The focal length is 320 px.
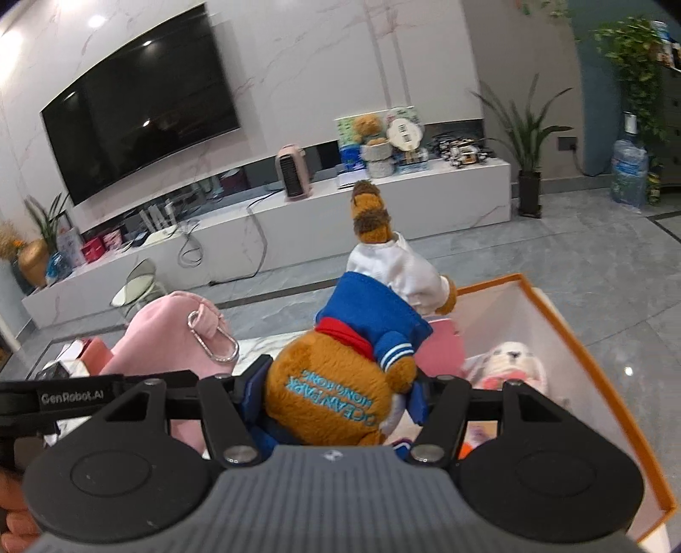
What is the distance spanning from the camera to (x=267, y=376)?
113 mm

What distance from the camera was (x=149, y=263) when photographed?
4.518 feet

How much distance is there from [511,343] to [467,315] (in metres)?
0.06

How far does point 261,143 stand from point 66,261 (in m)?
1.59

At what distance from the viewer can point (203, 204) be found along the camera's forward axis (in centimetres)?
161.9

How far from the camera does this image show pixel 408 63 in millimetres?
1231

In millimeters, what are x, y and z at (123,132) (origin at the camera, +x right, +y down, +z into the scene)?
(-1105, -806, 1249)

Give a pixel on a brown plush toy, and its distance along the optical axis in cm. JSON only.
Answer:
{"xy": [336, 383], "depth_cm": 10.3}

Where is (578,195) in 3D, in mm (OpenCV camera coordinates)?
(1515, -564, 1501)

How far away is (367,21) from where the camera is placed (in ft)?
3.65

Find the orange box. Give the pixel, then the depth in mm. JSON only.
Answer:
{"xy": [583, 359], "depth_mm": 206}

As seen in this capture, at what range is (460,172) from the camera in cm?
129.4

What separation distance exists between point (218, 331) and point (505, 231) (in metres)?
1.48

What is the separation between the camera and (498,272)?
1.13m

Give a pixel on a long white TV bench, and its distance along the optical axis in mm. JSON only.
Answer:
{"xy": [443, 202], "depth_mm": 1375}

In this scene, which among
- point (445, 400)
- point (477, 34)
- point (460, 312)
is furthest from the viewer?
point (477, 34)

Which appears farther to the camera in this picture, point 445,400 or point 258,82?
point 258,82

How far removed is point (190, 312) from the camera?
21.0 centimetres

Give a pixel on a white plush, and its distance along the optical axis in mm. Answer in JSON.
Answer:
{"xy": [511, 362], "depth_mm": 274}

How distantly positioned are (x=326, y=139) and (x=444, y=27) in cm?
86.2

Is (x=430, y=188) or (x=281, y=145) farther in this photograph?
(x=281, y=145)
